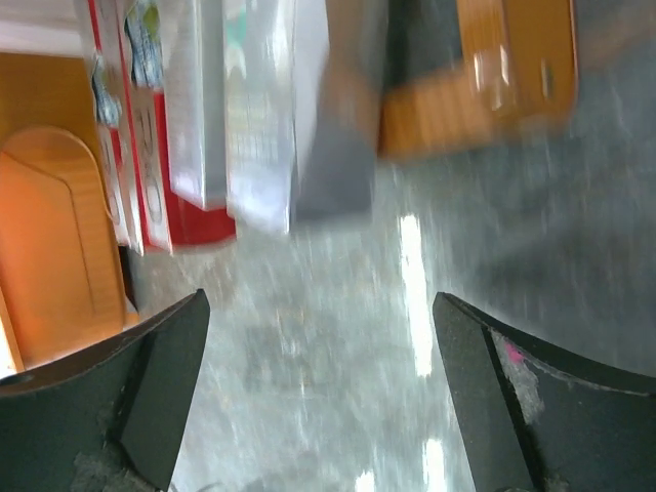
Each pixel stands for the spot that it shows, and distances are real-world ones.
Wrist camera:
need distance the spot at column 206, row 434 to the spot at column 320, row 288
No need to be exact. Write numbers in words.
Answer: three hundred fifty-five millimetres
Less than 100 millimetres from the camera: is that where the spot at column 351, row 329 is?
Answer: no
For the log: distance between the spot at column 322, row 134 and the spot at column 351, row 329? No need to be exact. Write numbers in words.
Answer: one hundred twenty-four millimetres
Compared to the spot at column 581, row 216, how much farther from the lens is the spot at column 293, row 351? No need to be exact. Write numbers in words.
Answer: one hundred fifty-three millimetres
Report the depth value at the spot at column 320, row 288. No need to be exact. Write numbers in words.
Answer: two hundred thirty-one millimetres
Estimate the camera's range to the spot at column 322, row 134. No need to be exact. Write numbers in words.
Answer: one hundred twenty-three millimetres
